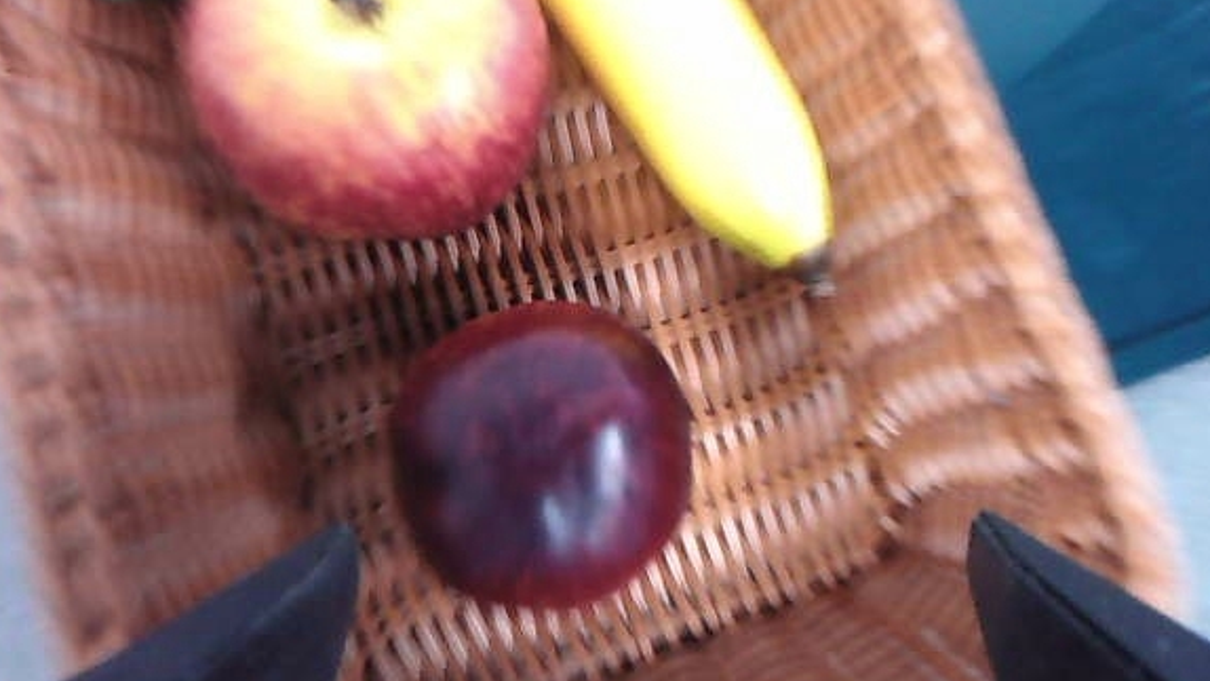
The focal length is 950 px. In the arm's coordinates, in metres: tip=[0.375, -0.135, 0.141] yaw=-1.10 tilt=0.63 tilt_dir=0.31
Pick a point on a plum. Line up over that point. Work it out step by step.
Plum: pixel (540, 452)
Spot straight below the gripper: (642, 552)
Gap right in the picture ~ -0.018 m
Gap up in the picture ~ 0.017 m
Picture right, in the arm's axes = (cos(yaw), sin(yaw)) = (cos(-1.10), sin(-1.10)) = (0.454, -0.891)
Picture up, in the arm's axes = (-sin(yaw), cos(yaw)) = (0.891, 0.454)
Move = gap right * picture right + gap up * picture up = -0.018 * (0.454, -0.891) + 0.017 * (0.891, 0.454) = (0.007, 0.024) m
Goal = tip + move = (0.375, -0.135) + (0.007, 0.024) = (0.382, -0.111) m
Length of the move = sqrt(0.007**2 + 0.024**2) = 0.025 m
Lined up before the move (within 0.02 m)? 0.025 >= 0.02, so no
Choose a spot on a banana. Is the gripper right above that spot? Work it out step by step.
Banana: pixel (641, 30)
Spot straight below the gripper: (642, 552)
Gap right in the picture ~ 0.000 m
Gap up in the picture ~ 0.110 m
Picture right, in the arm's axes = (cos(yaw), sin(yaw)) = (cos(-1.10), sin(-1.10)) = (0.454, -0.891)
Picture up, in the arm's axes = (-sin(yaw), cos(yaw)) = (0.891, 0.454)
Move = gap right * picture right + gap up * picture up = 0.000 * (0.454, -0.891) + 0.110 * (0.891, 0.454) = (0.098, 0.050) m
Goal = tip + move = (0.375, -0.135) + (0.098, 0.050) = (0.473, -0.085) m
Length of the move = sqrt(0.098**2 + 0.050**2) = 0.110 m
Lined up (within 0.02 m)? 0.110 >= 0.02, so no
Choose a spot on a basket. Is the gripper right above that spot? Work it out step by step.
Basket: pixel (907, 380)
Spot straight below the gripper: (642, 552)
Gap right in the picture ~ 0.065 m
Gap up in the picture ~ 0.040 m
Picture right, in the arm's axes = (cos(yaw), sin(yaw)) = (cos(-1.10), sin(-1.10)) = (0.454, -0.891)
Picture up, in the arm's axes = (-sin(yaw), cos(yaw)) = (0.891, 0.454)
Move = gap right * picture right + gap up * picture up = 0.065 * (0.454, -0.891) + 0.040 * (0.891, 0.454) = (0.065, -0.040) m
Goal = tip + move = (0.375, -0.135) + (0.065, -0.040) = (0.440, -0.175) m
Length of the move = sqrt(0.065**2 + (-0.040)**2) = 0.076 m
Lined up (within 0.02 m)? 0.076 >= 0.02, so no
